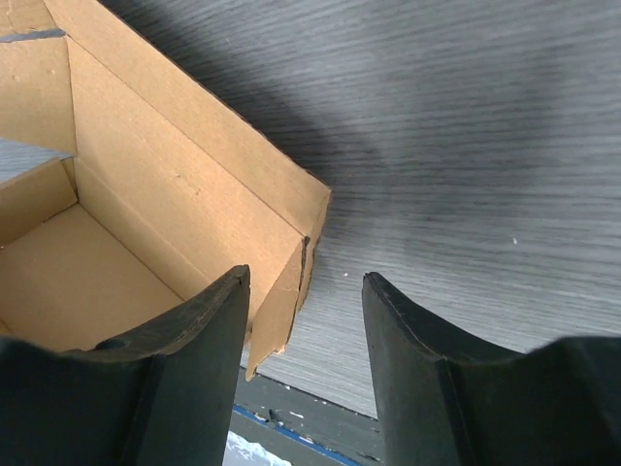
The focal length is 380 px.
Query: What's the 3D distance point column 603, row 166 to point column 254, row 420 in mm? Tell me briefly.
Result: My estimate is 312 mm.
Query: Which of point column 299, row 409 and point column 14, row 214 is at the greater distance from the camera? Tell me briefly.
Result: My answer is point column 299, row 409.
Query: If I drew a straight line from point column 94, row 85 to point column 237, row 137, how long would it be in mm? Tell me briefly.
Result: The distance is about 113 mm.
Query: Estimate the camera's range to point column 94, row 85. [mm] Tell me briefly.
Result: Close to 209 mm.
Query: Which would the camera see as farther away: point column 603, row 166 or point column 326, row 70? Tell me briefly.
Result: It's point column 326, row 70.
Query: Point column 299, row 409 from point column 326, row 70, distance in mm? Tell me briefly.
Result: Roughly 233 mm.
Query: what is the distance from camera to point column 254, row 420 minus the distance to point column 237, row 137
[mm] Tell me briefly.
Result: The gap is 168 mm.
